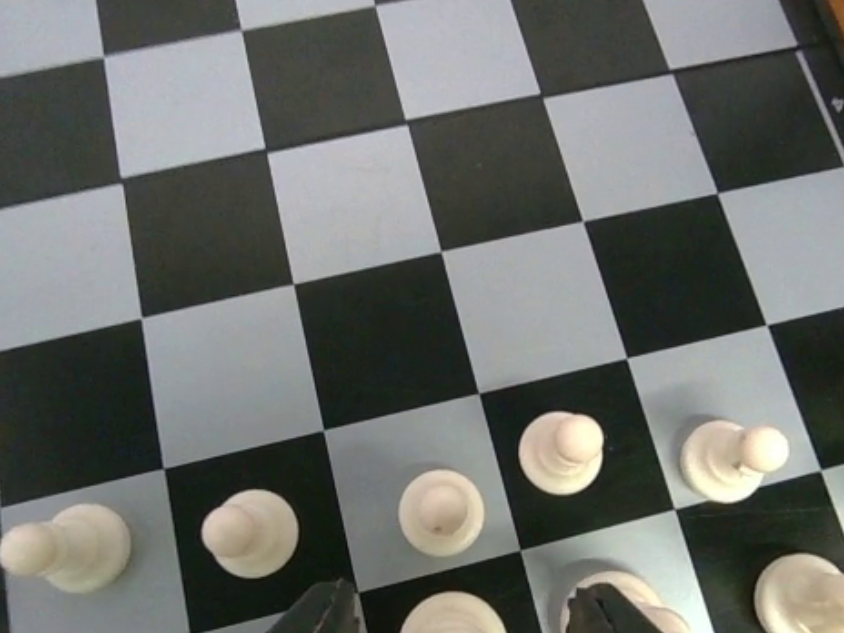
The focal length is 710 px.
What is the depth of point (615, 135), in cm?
16.0
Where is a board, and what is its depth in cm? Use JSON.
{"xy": [284, 213], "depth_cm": 15.2}
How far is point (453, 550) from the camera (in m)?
0.13
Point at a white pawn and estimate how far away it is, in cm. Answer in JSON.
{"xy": [82, 546], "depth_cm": 12.3}
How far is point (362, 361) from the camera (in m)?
0.14
